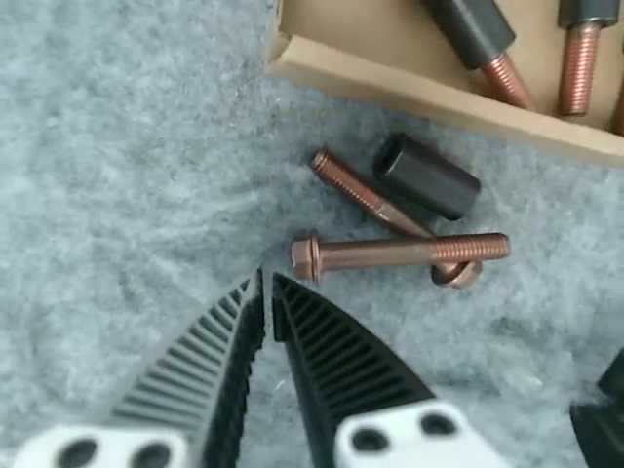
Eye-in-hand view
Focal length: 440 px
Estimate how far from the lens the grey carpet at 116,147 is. 14.3 centimeters.
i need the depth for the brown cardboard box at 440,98 12.4 centimeters.
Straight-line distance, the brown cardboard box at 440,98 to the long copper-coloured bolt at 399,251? 5.2 centimeters.
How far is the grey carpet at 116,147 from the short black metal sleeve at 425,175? 10.2 centimeters.
